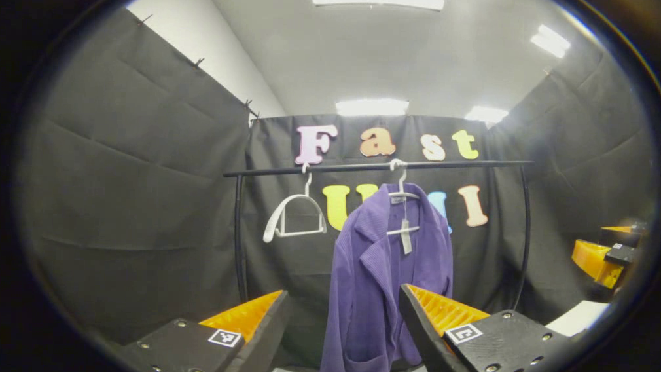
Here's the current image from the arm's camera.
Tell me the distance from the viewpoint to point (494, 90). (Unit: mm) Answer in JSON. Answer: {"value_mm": 1958}
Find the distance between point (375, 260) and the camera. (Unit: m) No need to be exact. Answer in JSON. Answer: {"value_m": 0.36}
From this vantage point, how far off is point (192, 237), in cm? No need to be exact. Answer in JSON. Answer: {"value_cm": 85}
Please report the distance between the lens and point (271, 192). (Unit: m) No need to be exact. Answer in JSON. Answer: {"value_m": 1.26}
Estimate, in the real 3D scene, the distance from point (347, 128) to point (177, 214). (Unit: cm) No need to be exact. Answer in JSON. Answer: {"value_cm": 121}
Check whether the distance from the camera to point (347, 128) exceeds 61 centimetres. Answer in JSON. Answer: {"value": true}
